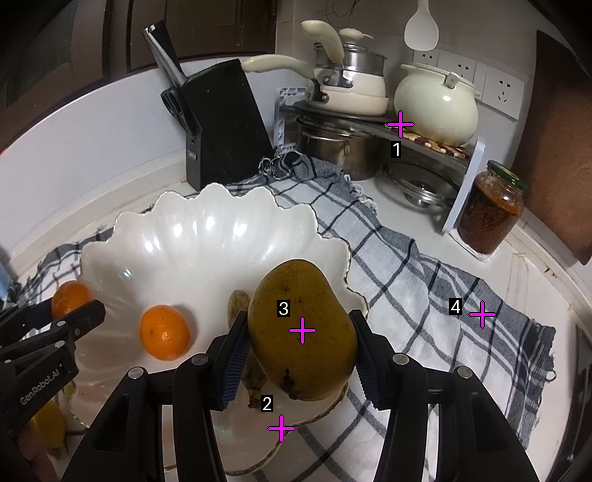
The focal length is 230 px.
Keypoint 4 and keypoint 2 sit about 10.7 inches from each other.
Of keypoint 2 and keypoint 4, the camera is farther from keypoint 4.
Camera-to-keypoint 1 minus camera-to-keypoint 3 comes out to 9.9 inches.
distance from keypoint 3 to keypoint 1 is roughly 16.3 inches
